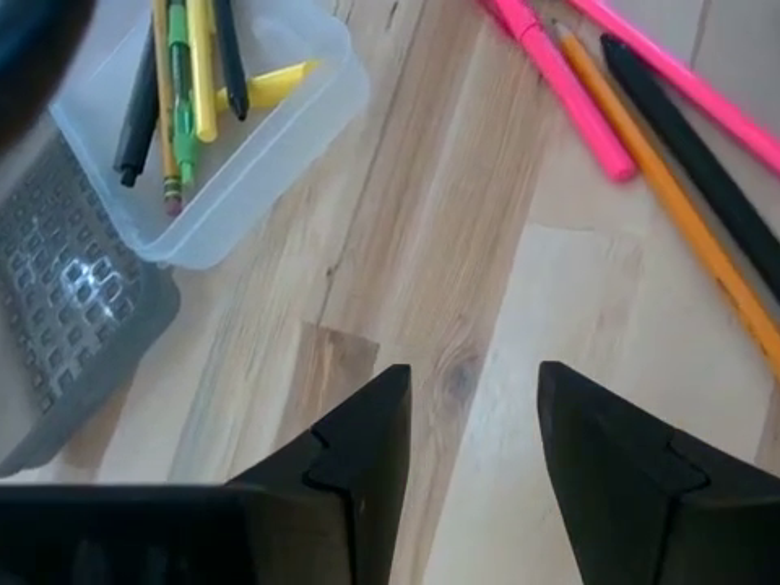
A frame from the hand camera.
After a pan to centre the yellow pencil at (702, 260) that stops halfway, on which side of centre does the yellow pencil at (702, 260) remain, right or left?

right

Would cropping away the left half of the photo leave the yellow pencil at (702, 260) in it?

yes

